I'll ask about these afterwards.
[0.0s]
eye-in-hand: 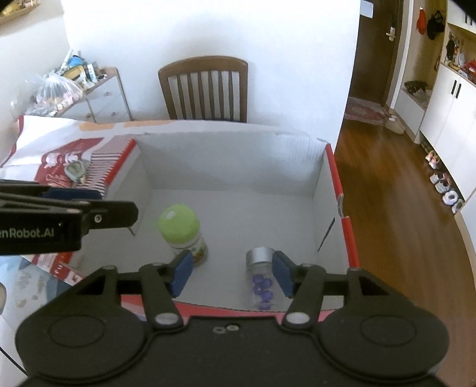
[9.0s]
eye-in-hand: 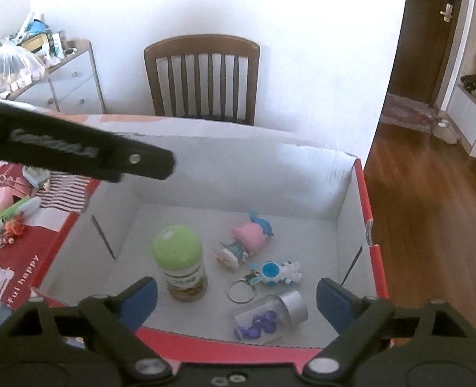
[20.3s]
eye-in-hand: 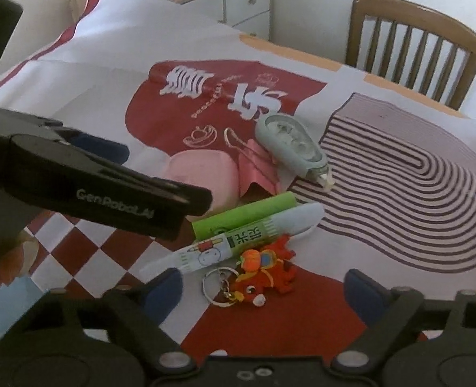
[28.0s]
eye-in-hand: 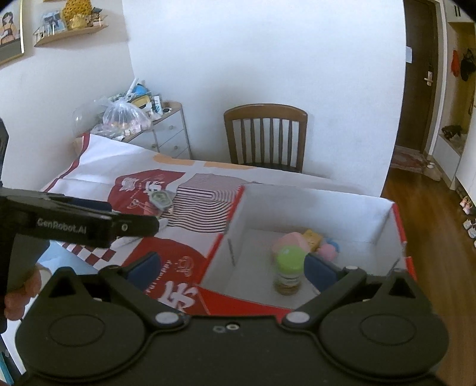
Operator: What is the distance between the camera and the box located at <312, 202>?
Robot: 369 mm
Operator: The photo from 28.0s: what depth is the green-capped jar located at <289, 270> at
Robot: 280 mm
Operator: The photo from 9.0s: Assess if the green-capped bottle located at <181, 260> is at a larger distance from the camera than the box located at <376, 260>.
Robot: yes
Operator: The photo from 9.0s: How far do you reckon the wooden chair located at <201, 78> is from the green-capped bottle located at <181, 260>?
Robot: 1059 mm
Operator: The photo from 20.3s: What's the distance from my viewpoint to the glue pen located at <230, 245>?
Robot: 205 mm
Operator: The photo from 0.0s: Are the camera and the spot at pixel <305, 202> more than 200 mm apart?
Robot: yes
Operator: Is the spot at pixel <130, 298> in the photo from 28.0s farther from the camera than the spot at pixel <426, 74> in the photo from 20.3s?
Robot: no
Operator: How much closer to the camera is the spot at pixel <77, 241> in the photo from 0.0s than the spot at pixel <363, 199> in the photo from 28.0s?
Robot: 244 mm
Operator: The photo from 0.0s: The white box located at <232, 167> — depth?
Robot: 320 mm
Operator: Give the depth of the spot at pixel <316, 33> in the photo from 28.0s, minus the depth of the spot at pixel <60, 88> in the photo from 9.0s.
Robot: -198 mm
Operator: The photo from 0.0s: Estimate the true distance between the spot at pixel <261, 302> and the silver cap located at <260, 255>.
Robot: 57 mm
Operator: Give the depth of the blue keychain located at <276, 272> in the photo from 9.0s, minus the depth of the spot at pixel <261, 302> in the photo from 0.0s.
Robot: 60 mm
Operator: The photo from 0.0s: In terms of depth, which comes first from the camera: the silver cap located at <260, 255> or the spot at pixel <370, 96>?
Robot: the silver cap located at <260, 255>
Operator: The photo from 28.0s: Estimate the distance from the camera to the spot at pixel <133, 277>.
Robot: 91 mm
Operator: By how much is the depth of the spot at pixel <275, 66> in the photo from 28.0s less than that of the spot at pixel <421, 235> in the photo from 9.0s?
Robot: 359 mm
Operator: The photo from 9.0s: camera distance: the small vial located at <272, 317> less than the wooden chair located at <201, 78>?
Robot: yes
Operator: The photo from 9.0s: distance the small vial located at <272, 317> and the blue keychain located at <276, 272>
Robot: 49 mm
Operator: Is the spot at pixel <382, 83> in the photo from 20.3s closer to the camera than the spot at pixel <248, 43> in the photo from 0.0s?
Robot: yes
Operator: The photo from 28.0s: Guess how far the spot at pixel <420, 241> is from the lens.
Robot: 1176 mm
